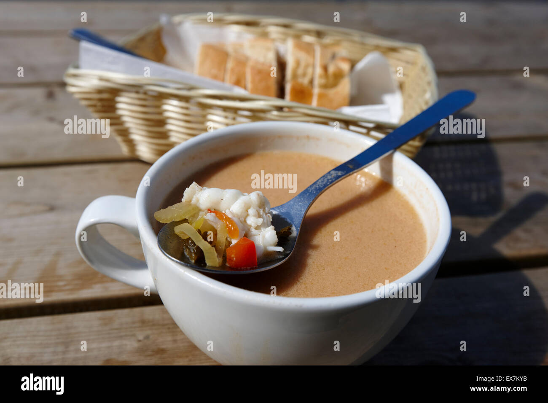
Query: Quick one: the spoon seen at (322, 184) nearer the lens than the wicker bread basket seen at (215, 109)?
Result: yes
Query: Q: distance between the bowl handle seen at (105, 249) and the wicker bread basket seen at (215, 109)?
Result: approximately 4.7 inches
Query: distance camera the white ceramic rim seen at (293, 300)
Result: approximately 9.4 inches
Query: Which is further into the scene, the bowl handle seen at (105, 249) or the spot at (533, 291)?
Result: the spot at (533, 291)
Query: Between the spot at (299, 156) and the spot at (134, 128), which is at greater depth?
Result: the spot at (134, 128)
Query: What's the depth of the spot at (212, 197) in this frame?
Result: approximately 10.7 inches
Query: Tell me how far it is between the spot at (212, 197) and the spoon seen at (322, 184).
Result: approximately 2.4 inches
